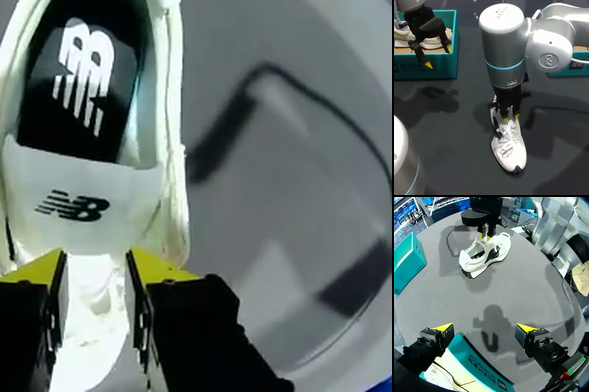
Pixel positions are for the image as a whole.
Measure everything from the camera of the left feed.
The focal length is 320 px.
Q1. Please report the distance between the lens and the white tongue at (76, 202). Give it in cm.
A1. 10.7 cm

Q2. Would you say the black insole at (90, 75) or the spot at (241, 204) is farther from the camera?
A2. the spot at (241, 204)

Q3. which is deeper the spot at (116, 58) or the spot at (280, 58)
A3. the spot at (280, 58)

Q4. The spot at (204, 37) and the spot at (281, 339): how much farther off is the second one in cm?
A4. 12.2 cm

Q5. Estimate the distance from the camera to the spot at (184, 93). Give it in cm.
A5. 21.5 cm

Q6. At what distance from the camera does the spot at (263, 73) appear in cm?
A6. 23.5 cm

